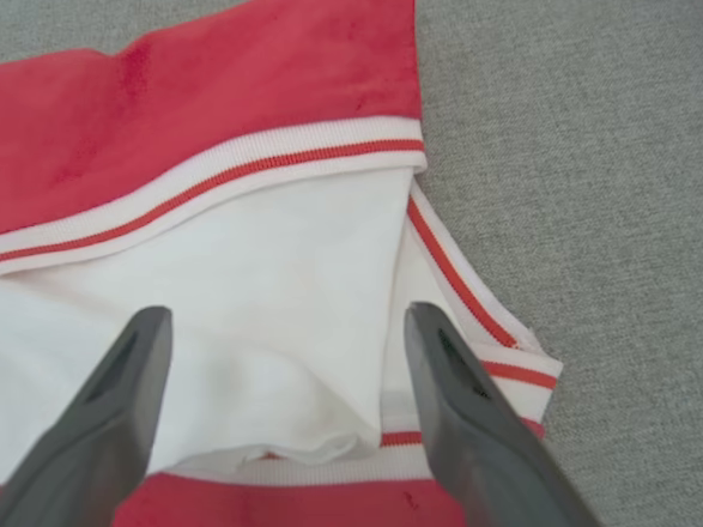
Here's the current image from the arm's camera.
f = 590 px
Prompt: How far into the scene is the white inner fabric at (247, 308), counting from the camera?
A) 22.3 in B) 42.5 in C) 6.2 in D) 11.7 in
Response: C

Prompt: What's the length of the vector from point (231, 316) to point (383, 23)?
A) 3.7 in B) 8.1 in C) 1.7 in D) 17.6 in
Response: A

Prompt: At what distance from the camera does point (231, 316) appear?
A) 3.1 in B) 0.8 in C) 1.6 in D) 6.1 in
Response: D

